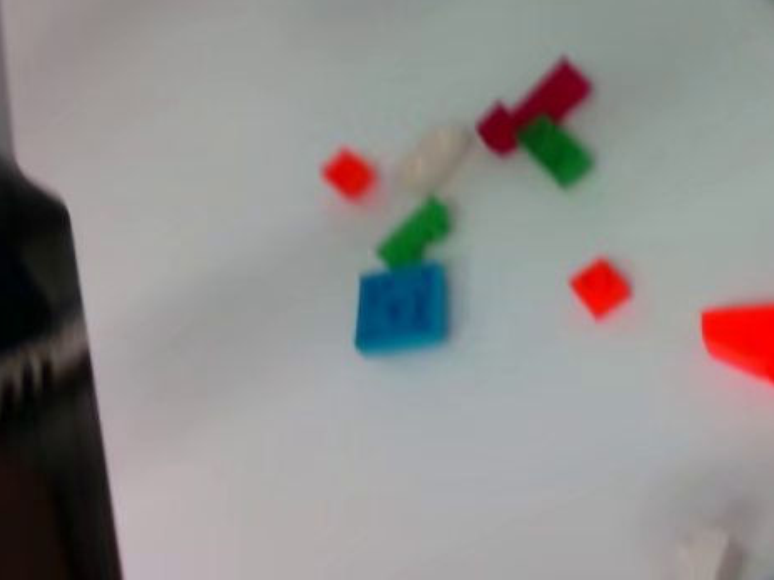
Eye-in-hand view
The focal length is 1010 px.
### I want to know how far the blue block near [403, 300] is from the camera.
380 millimeters

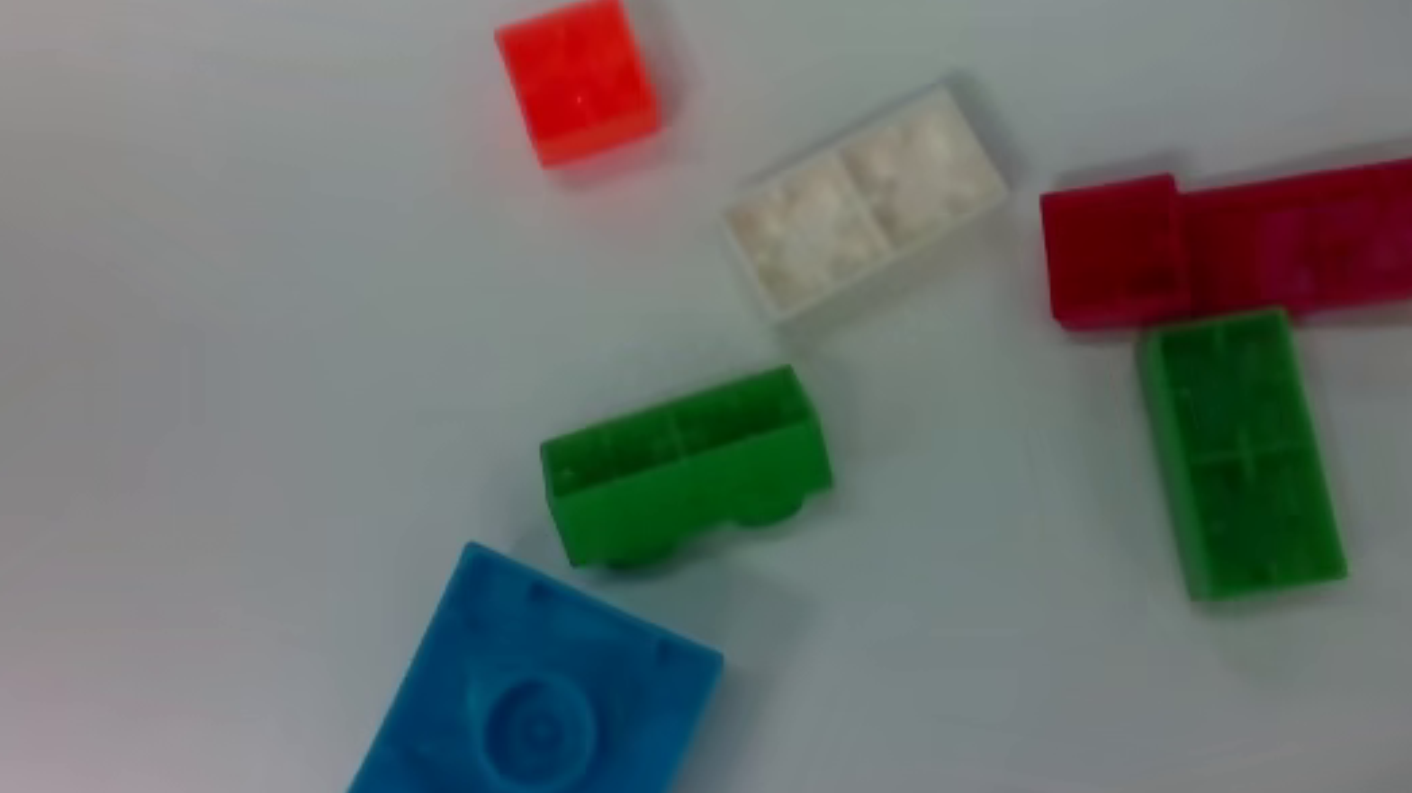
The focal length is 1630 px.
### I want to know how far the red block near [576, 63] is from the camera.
201 millimeters

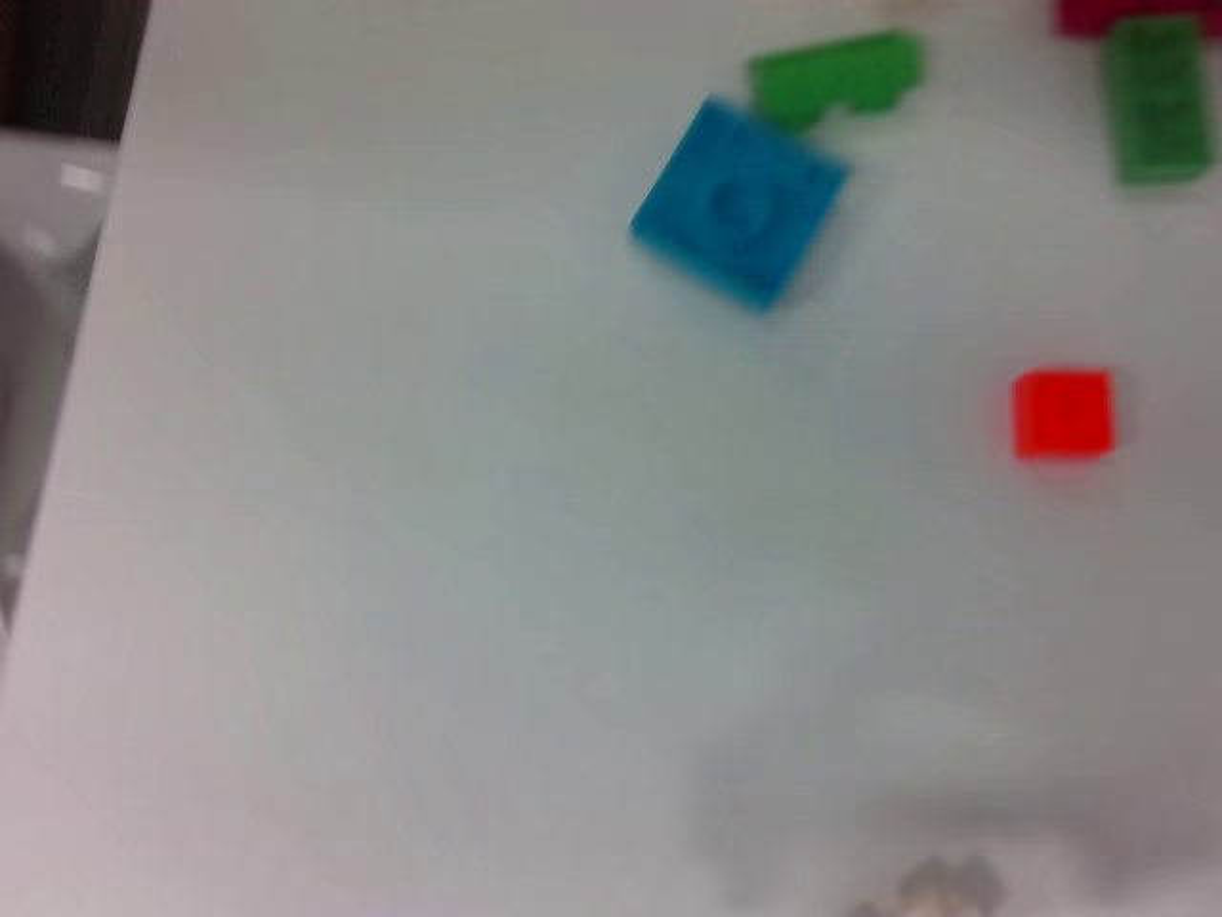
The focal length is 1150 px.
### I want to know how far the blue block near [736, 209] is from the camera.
228 millimeters

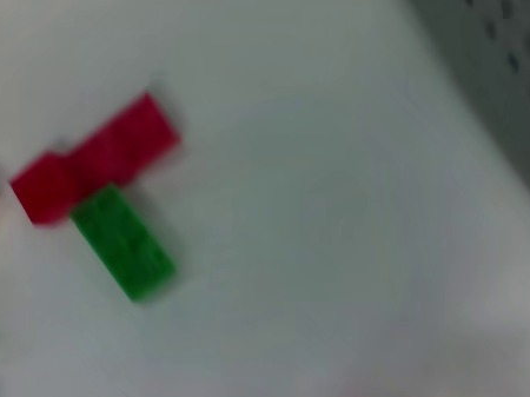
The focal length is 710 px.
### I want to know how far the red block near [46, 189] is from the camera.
208 millimeters

